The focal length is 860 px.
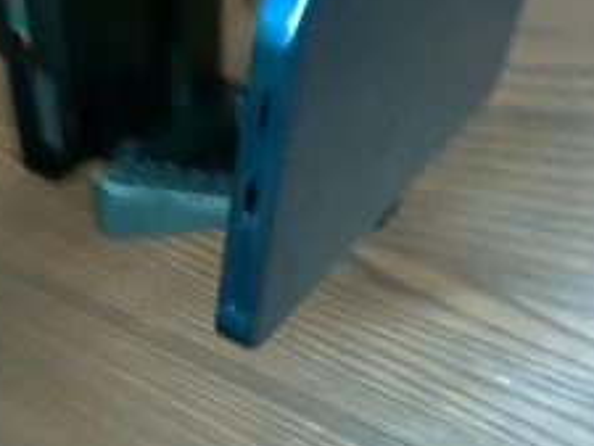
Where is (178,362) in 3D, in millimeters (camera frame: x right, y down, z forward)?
(-58, 67, 410)

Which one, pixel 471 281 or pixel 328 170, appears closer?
pixel 328 170

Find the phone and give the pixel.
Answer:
(384, 69)

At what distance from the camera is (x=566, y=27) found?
1.297ft

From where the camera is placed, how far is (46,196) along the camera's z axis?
462 millimetres

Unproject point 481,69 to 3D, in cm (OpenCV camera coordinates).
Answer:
(4.7, -4.0, 23.4)

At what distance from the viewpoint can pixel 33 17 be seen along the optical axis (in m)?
0.203

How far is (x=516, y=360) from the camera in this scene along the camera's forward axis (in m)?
0.364

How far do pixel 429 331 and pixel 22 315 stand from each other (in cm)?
21.2

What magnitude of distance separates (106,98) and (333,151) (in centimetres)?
9.8

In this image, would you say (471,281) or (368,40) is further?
(471,281)

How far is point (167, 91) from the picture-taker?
256 millimetres

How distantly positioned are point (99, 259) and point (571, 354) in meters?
0.227

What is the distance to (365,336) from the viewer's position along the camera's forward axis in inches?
15.19

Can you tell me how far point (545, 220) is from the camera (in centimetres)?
37.6

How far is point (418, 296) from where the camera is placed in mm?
383

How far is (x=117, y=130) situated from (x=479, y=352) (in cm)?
19.4
